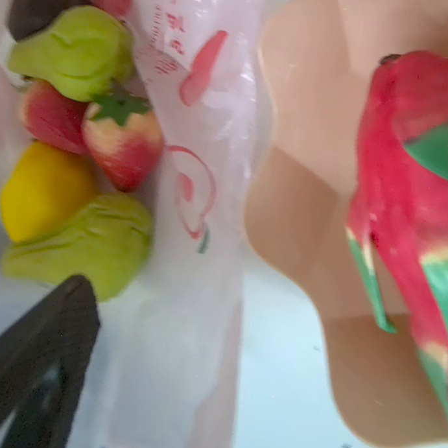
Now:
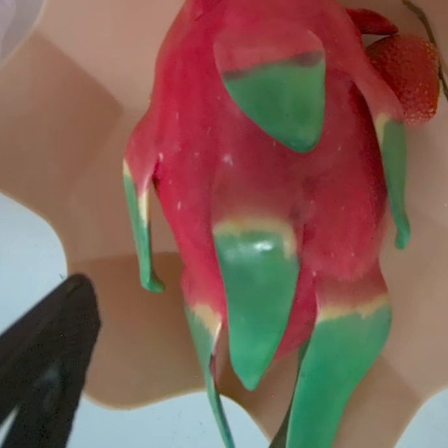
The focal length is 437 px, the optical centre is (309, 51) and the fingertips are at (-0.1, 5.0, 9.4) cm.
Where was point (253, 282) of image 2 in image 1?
out of view
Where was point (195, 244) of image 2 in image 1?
[412, 283]
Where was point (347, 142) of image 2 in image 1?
out of view
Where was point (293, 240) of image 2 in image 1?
out of view
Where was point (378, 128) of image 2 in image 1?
out of view
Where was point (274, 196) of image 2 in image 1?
out of view
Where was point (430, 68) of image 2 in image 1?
out of view
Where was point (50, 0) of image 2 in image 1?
[278, 122]
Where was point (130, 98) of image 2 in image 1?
[341, 185]
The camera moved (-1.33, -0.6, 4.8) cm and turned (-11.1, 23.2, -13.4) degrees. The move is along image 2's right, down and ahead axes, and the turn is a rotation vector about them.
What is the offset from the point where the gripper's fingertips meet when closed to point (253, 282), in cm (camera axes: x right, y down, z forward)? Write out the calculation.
Match in image 1: out of view, so can't triangulate
Depth ≈ 11.9 cm
Right of the camera ≈ -1.5 cm
Down from the camera ≈ 5.9 cm
From the fingertips = (right, down, depth) − fingertips = (-1.5, 5.9, 11.9) − (-0.1, 5.0, 9.4) = (-1.4, 0.9, 2.5) cm
Between the fingers? no
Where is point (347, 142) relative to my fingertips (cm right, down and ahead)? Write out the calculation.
Match in image 1: out of view, so can't triangulate
Depth ≈ 12.6 cm
Right of the camera = (x − centre x) × depth / focal length = (347 − 309) × 12.6 / 437 = 1.1 cm
Down from the camera = (y − centre y) × depth / focal length = (142 − 51) × 12.6 / 437 = 2.6 cm
From the fingertips = (right, down, depth) − fingertips = (1.1, 2.6, 12.6) − (-0.1, 5.0, 9.4) = (1.2, -2.4, 3.2) cm
Between the fingers? no
